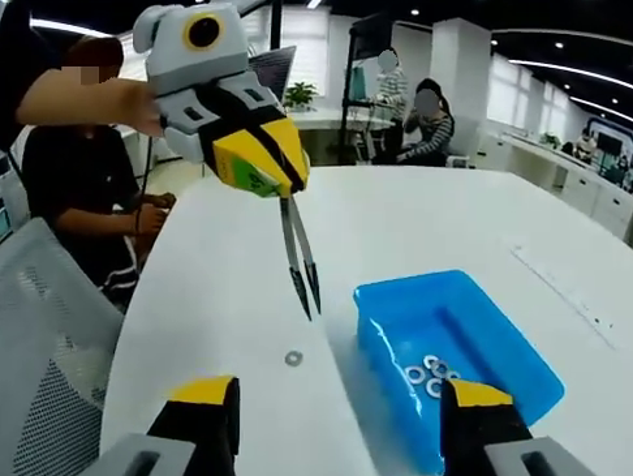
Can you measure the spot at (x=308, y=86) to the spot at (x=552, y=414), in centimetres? 337.6 cm
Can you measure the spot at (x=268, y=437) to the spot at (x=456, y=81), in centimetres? 442.3 cm
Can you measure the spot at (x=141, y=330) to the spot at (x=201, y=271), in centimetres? 11.4 cm
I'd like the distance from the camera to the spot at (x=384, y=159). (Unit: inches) 87.3 in
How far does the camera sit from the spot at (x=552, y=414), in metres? 0.138 m
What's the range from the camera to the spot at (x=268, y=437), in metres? 0.159 m
